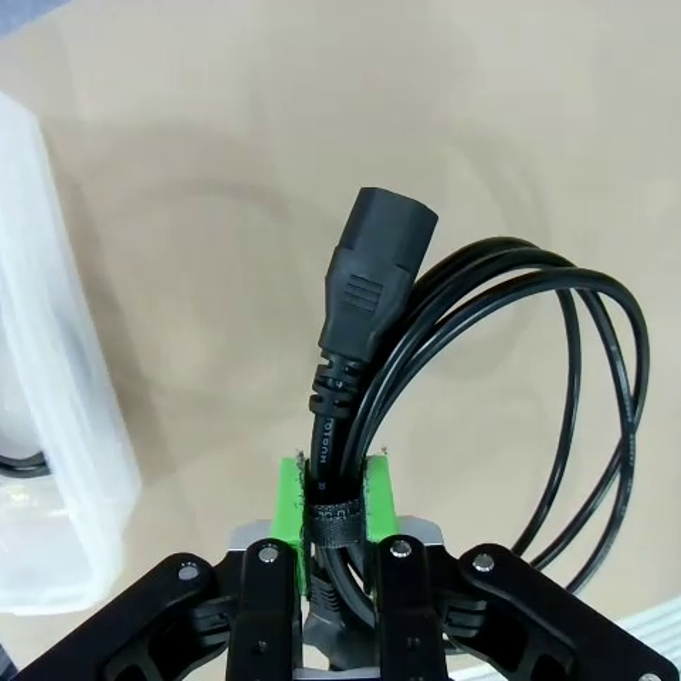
> Along its longest axis, how long is the connector at 382,248?
My estimate is 0.045 m.
> How wide must the gripper open to fit around the connector at 382,248?
0.022 m
> Quick check: how far is the connector at 382,248 from the white plastic container at 53,389?
I get 0.183 m.
